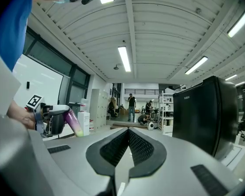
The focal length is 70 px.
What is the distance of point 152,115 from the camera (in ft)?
17.059

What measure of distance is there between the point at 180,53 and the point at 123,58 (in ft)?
6.244

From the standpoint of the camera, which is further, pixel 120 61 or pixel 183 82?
pixel 183 82

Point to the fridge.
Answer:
[206, 115]

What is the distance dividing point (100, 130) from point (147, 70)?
349.2cm

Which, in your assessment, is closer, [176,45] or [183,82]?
[176,45]

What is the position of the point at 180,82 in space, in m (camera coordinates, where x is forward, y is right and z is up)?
(3.126, 3.547, 0.911)

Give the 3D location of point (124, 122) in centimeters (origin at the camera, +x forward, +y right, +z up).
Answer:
(359.2, 9.7, -138.8)

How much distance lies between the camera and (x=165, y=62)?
6.786 ft

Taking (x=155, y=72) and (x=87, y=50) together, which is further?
(x=155, y=72)

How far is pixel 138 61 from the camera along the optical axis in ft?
7.634

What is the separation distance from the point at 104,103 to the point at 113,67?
185.5 centimetres

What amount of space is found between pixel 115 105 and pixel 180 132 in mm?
4203

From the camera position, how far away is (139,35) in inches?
49.95

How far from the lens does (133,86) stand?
5.814 metres

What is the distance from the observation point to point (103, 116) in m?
3.266

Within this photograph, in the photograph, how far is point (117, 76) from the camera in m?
3.835

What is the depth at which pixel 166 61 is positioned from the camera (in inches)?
77.97
